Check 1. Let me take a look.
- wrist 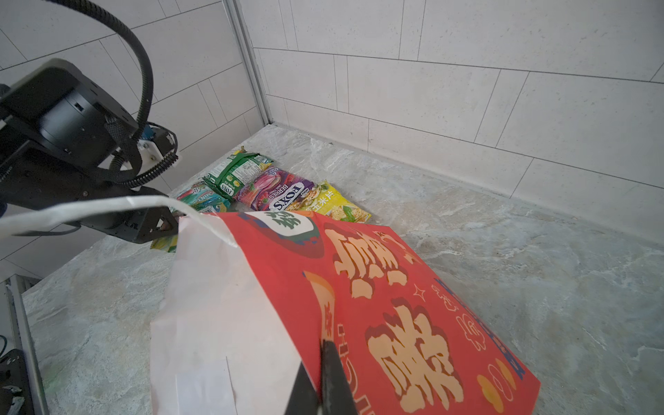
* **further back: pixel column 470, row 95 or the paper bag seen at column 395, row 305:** pixel column 470, row 95
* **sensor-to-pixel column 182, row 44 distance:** 59.2cm
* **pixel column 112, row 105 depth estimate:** 24.7cm
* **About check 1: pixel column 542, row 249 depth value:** 38.2cm
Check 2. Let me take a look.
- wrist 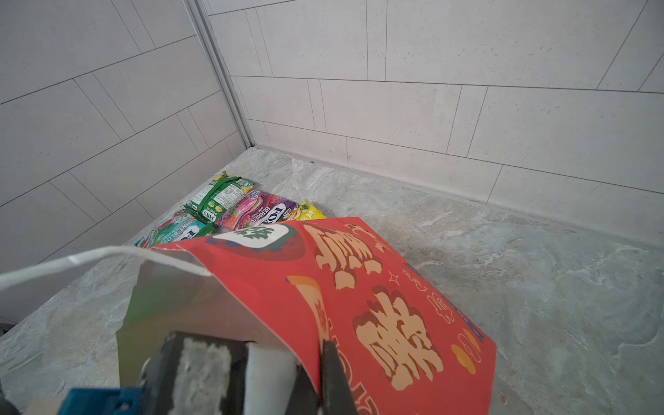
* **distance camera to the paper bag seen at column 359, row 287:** 16.2cm
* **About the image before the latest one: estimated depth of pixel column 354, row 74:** 54.4cm
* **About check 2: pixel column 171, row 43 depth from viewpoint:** 60.0cm
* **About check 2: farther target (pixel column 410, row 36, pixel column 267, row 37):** pixel column 267, row 37
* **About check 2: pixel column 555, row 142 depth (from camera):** 37.0cm
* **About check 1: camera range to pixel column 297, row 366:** 20.8cm
